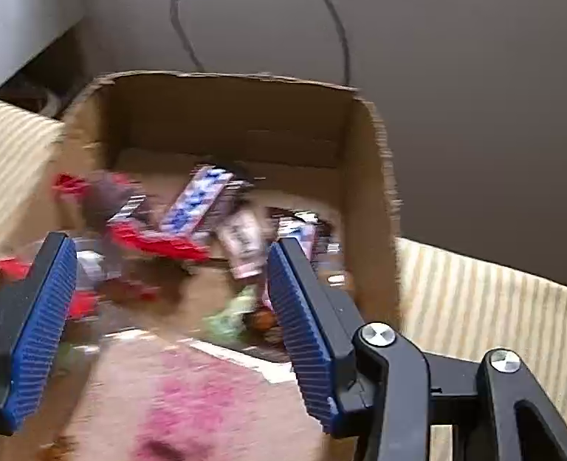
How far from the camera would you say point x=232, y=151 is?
Roughly 29.8 cm from the viewpoint.
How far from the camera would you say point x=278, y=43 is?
Roughly 54.5 cm from the viewpoint.
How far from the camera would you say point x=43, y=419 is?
Roughly 19.4 cm from the viewpoint.
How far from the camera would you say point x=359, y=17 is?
Roughly 48.5 cm from the viewpoint.
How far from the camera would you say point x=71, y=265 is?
Roughly 10.9 cm from the viewpoint.
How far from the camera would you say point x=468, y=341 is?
Roughly 24.6 cm from the viewpoint.
